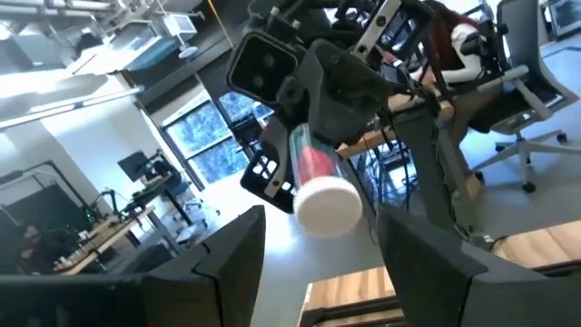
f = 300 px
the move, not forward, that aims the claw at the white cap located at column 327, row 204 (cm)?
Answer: right by 0.3 cm; up by 0.3 cm
